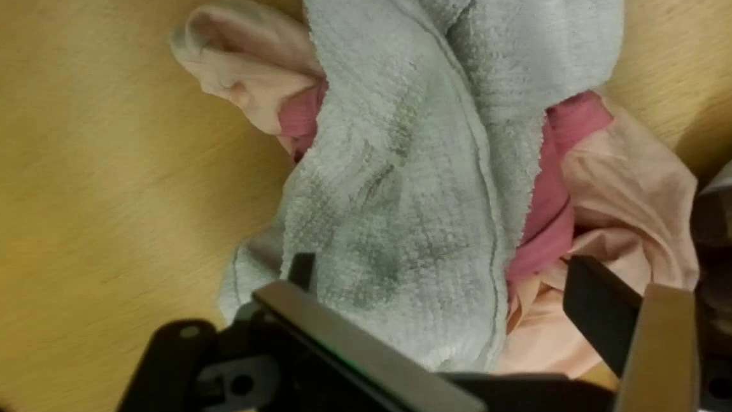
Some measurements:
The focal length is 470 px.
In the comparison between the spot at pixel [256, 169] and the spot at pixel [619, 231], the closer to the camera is the spot at pixel [619, 231].
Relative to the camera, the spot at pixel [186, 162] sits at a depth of 294 millimetres.
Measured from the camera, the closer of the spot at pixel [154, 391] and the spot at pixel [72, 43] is the spot at pixel [154, 391].
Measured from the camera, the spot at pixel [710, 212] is 247 millimetres away.
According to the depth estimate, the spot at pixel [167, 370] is 89 millimetres from the camera.
